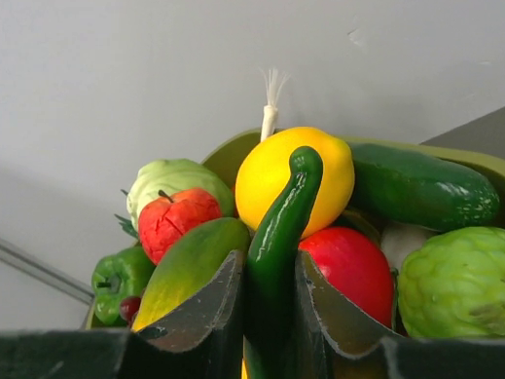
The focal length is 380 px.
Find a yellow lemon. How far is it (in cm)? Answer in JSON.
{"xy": [264, 175], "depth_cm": 22.1}
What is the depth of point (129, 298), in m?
0.305
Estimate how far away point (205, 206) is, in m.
0.282
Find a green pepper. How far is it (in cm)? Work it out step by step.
Position in the image: (121, 275)
Endpoints: (99, 318), (136, 244)
Apparent size = √((136 - 99)² + (318 - 244)²) = 83 px
Actual size ≈ 7.9 cm
Distance = focal length · actual size / apparent size = 380 · 7.9 / 83 = 36.2 cm
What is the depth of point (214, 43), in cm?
42.6
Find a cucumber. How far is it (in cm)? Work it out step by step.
Position in the image: (404, 185)
Endpoints: (413, 223), (430, 155)
Apparent size = √((430 - 413)² + (223 - 155)²) = 70 px
Actual size ≈ 4.0 cm
Distance = focal length · actual size / apparent size = 380 · 4.0 / 70 = 21.7 cm
